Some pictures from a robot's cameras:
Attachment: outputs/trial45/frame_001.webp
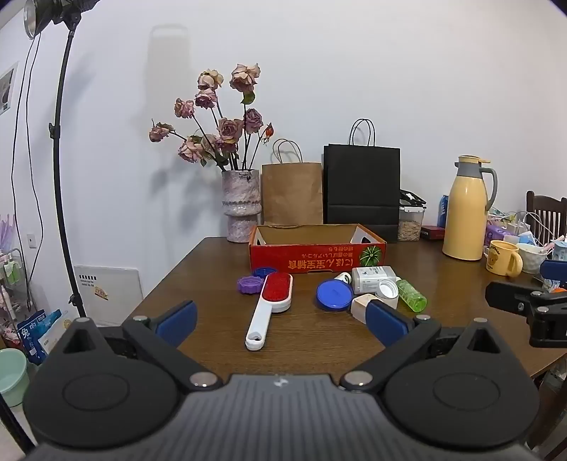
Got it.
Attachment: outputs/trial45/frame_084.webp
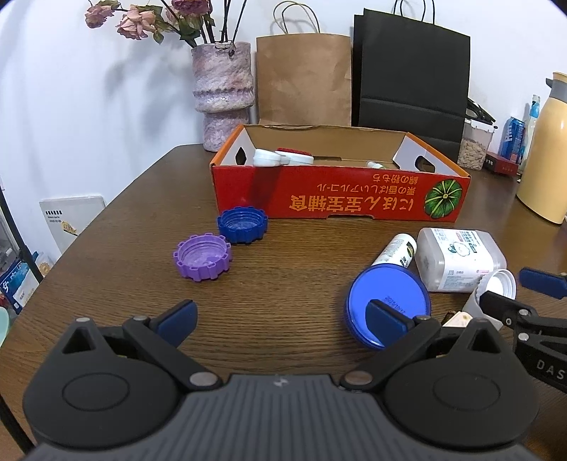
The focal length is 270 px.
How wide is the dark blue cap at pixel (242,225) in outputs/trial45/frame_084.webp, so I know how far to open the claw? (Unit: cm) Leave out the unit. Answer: 5.2
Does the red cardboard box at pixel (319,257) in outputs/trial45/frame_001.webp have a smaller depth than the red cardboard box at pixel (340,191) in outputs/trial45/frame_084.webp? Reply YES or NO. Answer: NO
